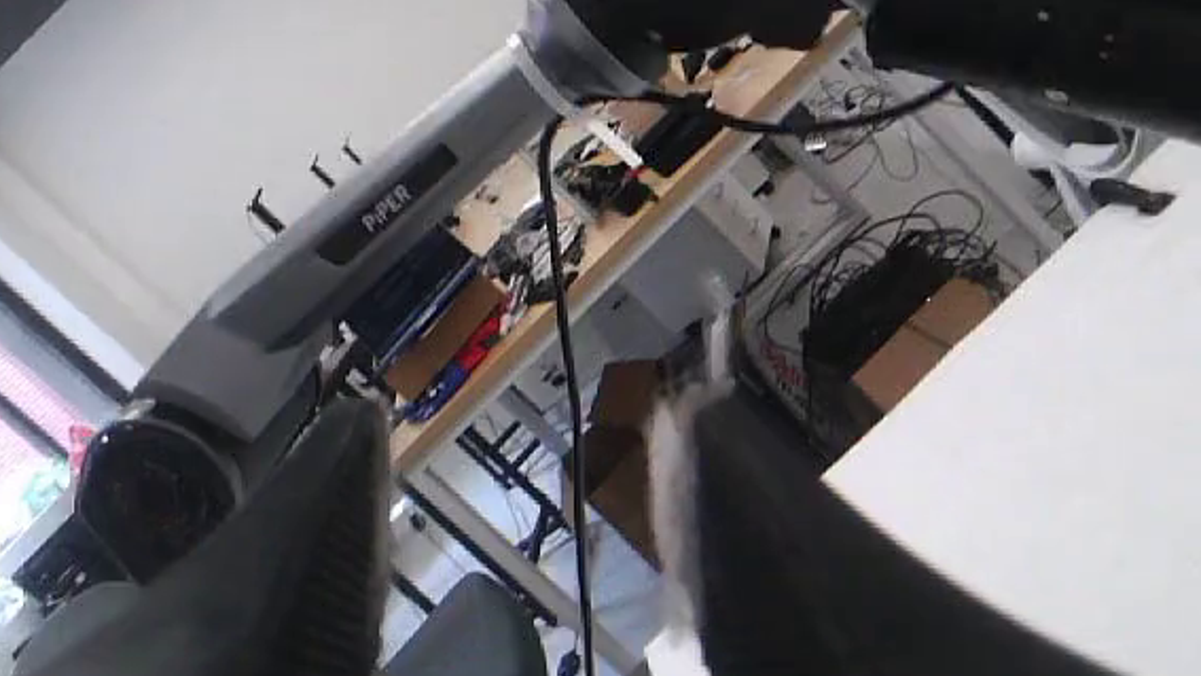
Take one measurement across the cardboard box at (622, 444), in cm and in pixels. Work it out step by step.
Real size ≈ 40.4 cm
Endpoints: (620, 534), (624, 360)
Size in pixels = sqrt((624 - 620)^2 + (534 - 360)^2) = 174 px
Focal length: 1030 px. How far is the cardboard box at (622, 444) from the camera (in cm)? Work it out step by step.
Distance from the camera = focal length * real size / size in pixels = 1030 * 40.4 / 174 = 239.1 cm
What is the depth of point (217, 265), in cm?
487.6
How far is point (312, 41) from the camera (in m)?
4.76
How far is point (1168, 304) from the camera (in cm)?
67.3
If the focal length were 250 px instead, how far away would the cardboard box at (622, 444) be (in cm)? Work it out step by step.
Distance from the camera = focal length * real size / size in pixels = 250 * 40.4 / 174 = 58.0 cm
